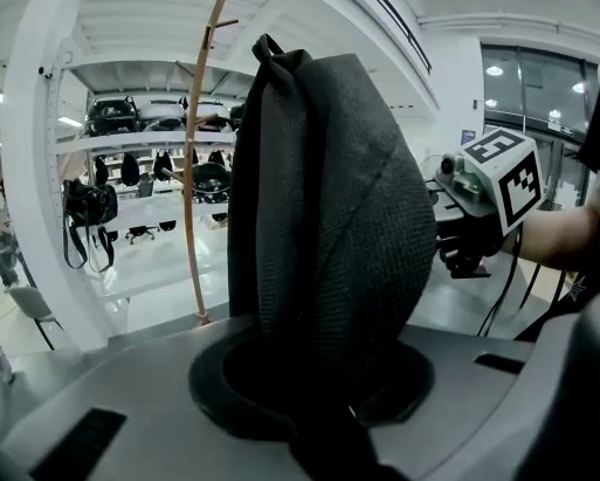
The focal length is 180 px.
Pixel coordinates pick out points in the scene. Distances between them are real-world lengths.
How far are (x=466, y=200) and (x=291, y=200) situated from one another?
0.19 meters

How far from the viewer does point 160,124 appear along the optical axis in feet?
2.22

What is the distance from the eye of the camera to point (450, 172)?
15.4 centimetres

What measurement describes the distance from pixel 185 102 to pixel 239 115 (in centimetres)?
59.4

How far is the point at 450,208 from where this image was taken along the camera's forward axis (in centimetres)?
14.4

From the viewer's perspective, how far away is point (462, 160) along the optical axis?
0.467 ft

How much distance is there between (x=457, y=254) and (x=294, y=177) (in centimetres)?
21.0

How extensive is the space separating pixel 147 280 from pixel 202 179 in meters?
0.74

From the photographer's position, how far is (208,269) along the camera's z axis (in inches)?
45.25

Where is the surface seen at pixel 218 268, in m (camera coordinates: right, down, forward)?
(-0.568, 0.204, 1.178)

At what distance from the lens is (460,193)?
0.14m

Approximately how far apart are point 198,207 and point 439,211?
3.732 feet

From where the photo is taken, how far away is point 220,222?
5.916ft

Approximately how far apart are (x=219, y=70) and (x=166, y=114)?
407 mm

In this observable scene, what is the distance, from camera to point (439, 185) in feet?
0.56

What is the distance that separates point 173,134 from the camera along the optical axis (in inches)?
27.50

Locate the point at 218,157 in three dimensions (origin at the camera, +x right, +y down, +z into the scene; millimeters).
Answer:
(-747, -734, 1403)

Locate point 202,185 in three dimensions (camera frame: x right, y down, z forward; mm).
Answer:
(-639, -347, 1037)
